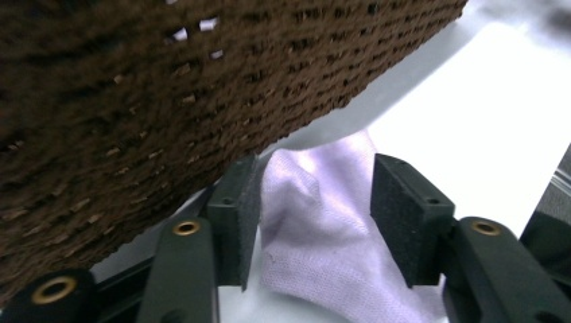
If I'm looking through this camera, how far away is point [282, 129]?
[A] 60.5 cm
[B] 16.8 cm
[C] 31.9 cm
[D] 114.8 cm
[B]
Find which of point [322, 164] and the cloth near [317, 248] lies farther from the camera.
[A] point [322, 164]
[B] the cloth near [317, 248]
[A]
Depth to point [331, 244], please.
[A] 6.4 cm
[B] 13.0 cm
[B]
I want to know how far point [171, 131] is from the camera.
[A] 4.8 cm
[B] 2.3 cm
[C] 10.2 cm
[C]
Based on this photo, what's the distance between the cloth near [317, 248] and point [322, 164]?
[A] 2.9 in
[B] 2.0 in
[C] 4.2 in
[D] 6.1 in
[B]
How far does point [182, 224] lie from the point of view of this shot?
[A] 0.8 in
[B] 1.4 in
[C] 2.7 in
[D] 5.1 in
[C]
